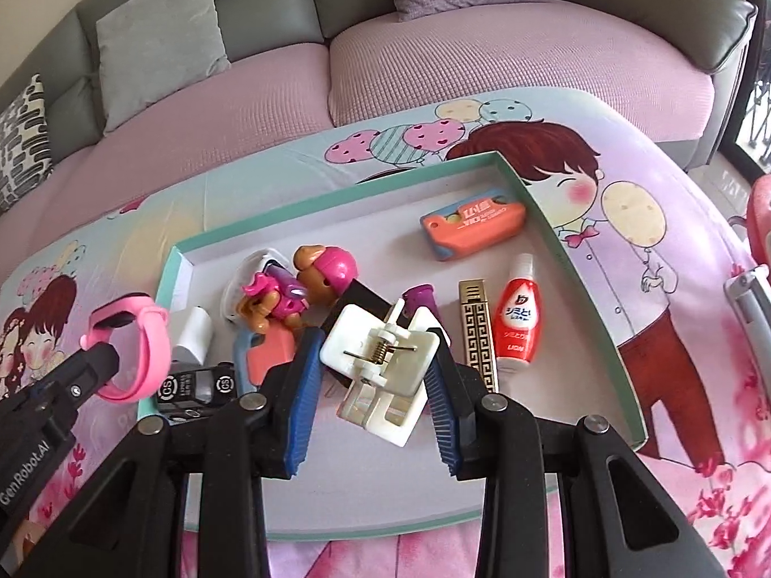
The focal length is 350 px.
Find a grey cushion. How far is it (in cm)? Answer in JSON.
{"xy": [159, 43], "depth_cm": 64.5}
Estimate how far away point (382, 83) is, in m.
0.469
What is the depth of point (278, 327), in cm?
20.9
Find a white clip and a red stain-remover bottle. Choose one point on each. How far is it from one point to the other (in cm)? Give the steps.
White clip: pixel (386, 358), depth ≈ 11.1 cm
Red stain-remover bottle: pixel (518, 314), depth ≈ 18.0 cm
Offset across the image ≈ 7.8 cm
Depth offset = 18.0 - 11.1 = 6.9 cm
Straight-line distance = √(offset across the image² + depth offset²) = √(7.8² + 6.9²) = 10.4 cm
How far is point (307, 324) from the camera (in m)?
0.217
